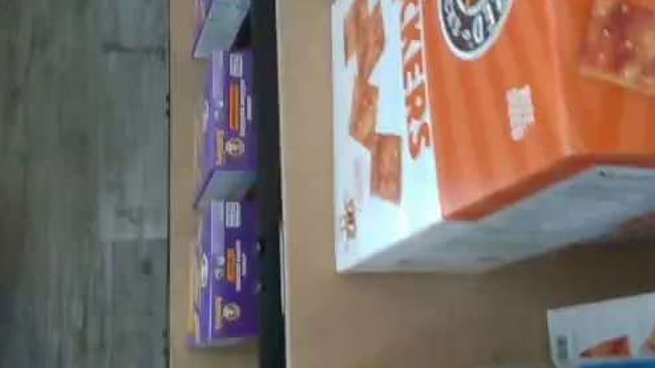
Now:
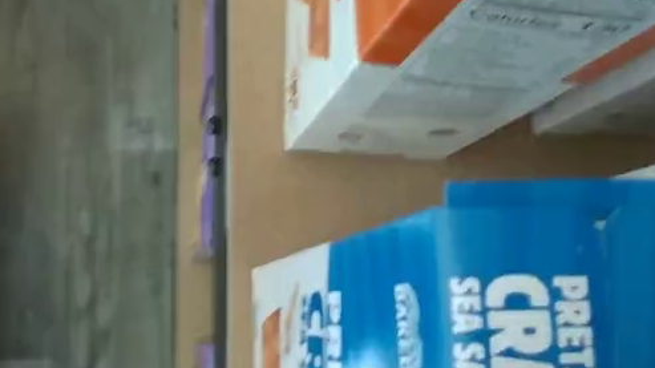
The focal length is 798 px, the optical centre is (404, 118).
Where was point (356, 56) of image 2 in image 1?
[438, 212]
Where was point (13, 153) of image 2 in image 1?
[6, 246]
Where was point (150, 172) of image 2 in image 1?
[141, 260]
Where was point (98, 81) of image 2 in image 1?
[90, 171]
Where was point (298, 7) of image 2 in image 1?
[354, 146]
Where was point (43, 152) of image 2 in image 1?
[35, 244]
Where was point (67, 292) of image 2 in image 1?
out of view
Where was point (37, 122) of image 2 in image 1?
[30, 214]
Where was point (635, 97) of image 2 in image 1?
out of view
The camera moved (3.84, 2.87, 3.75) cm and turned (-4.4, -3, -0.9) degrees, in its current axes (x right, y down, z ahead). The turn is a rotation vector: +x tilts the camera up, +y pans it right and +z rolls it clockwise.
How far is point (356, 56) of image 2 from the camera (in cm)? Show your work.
Match in image 1: (438, 212)
Lens distortion: small
Corrected for the turn = (438, 212) rotated by (4.4, 3, 0.9) degrees = (479, 151)
Shift in x = 479 − 356 = 123 px
Pixels from centre = 479 − 404 = 75 px
Depth = (focal length × move right − pixels from centre × move ahead) / shift = (798 × 3.84 − 75 × 3.75) / 123 = (3064.32 − 281.25) / 123 = 2783.07 / 123 = 22.6 cm
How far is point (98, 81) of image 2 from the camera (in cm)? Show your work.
Match in image 1: (90, 171)
Lens distortion: small
Corrected for the turn = (90, 171) rotated by (4.4, 3, 0.9) degrees = (138, 105)
Shift in x = 138 − 98 = 40 px
Pixels from centre = 138 − 404 = -266 px
Depth = (focal length × move right − pixels from centre × move ahead) / shift = (798 × 3.84 − (-266) × 3.75) / 40 = (3064.32 − (-997.5)) / 40 = 4061.82 / 40 = 101.5 cm
